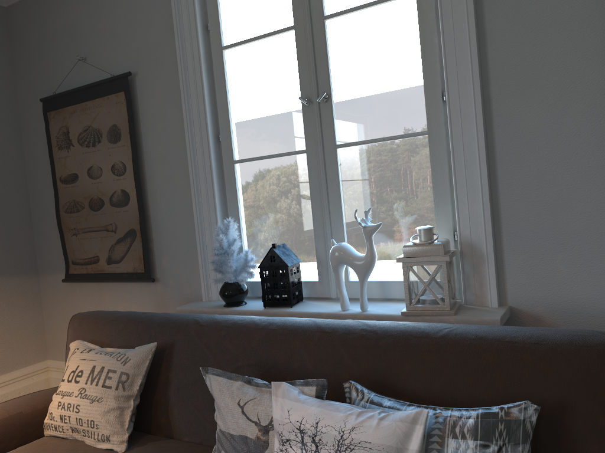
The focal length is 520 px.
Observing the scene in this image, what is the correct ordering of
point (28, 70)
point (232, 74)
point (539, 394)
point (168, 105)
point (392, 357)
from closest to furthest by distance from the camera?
1. point (539, 394)
2. point (392, 357)
3. point (232, 74)
4. point (168, 105)
5. point (28, 70)

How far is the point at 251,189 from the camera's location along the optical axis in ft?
8.37

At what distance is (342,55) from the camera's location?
2.24m

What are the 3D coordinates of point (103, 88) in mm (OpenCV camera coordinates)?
(-1098, -746, 2894)

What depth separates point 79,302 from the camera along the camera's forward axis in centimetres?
324

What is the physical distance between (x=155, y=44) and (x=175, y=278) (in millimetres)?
1235

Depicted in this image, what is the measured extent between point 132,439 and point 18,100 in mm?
2461

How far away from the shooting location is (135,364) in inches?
75.7

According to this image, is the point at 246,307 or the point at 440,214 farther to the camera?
the point at 246,307

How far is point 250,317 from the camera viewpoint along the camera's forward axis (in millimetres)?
1932

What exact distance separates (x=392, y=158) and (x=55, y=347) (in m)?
2.57

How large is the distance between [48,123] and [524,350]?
2930mm

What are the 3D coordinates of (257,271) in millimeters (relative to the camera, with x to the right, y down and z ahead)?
(-222, 239, 2577)

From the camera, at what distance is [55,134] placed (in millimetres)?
3140

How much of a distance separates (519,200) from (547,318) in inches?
17.1

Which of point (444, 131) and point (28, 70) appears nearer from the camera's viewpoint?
point (444, 131)

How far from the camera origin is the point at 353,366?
5.23ft

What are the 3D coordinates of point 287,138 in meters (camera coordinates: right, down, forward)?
(-0.07, -0.39, 2.42)

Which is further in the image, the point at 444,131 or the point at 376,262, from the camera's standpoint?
the point at 376,262

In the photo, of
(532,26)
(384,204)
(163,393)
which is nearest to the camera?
(532,26)

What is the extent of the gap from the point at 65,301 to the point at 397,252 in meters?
2.23

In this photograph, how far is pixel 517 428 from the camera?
4.07 feet

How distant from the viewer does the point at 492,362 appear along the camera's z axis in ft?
4.57
